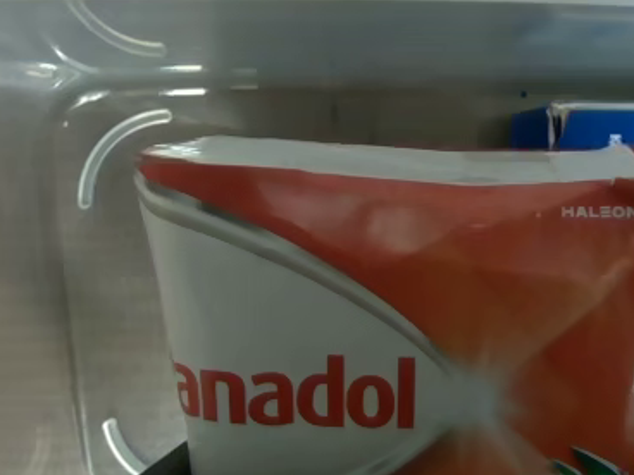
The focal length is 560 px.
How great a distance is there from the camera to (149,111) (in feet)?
0.46

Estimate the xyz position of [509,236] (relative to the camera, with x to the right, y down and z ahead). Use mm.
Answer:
(22, 0, 60)

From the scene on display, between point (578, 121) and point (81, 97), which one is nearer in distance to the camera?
point (578, 121)

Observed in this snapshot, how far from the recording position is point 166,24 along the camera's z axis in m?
0.14

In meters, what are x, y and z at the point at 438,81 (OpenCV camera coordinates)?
(0.031, -0.039, 0.138)

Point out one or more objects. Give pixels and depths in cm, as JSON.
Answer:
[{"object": "red Panadol packet", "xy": [412, 341], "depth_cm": 6.3}]

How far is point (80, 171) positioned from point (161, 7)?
0.141 ft

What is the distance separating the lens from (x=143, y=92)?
14.0 centimetres

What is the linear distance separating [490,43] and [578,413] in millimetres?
103

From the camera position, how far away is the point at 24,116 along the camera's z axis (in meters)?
0.14

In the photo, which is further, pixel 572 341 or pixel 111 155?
pixel 111 155

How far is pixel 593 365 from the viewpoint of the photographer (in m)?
0.06

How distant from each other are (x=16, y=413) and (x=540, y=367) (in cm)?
13.8

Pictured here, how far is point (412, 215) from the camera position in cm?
6.2

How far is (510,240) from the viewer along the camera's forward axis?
0.198ft

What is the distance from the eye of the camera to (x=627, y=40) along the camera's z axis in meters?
0.14

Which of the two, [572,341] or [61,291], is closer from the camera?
[572,341]
